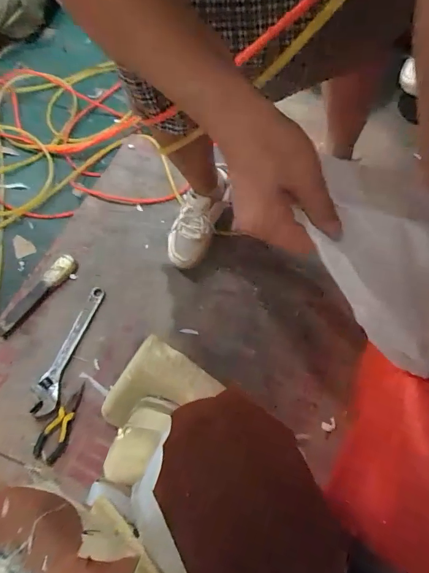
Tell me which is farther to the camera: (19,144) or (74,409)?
(19,144)

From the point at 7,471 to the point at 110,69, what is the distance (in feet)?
3.783

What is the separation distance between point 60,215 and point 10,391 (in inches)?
18.88

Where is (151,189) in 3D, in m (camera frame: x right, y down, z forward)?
(-0.153, -0.236, 0.917)

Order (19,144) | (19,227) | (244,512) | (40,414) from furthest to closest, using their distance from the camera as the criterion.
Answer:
(19,144) → (19,227) → (40,414) → (244,512)

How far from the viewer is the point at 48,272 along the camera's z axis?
0.827m

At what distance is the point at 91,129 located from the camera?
1149 millimetres

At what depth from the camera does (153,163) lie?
0.932 metres

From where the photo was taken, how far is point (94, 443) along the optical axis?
29.61 inches

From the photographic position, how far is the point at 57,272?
835mm

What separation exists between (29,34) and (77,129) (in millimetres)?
385

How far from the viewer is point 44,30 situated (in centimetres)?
120.6

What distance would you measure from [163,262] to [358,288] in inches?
24.43

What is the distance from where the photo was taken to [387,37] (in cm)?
50.1

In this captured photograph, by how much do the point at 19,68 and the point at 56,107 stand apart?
0.672ft

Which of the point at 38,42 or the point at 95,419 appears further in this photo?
the point at 38,42

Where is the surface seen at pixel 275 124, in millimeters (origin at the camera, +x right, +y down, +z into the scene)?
(39, -104, 243)

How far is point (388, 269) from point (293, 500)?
1.004ft

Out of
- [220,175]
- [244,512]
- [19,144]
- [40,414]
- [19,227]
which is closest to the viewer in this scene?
[244,512]

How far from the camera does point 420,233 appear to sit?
0.967 feet

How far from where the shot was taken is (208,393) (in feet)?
1.765

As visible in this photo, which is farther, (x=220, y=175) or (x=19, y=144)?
(x=19, y=144)

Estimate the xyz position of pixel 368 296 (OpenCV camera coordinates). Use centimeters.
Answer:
(11.9, 0.8, 29.0)
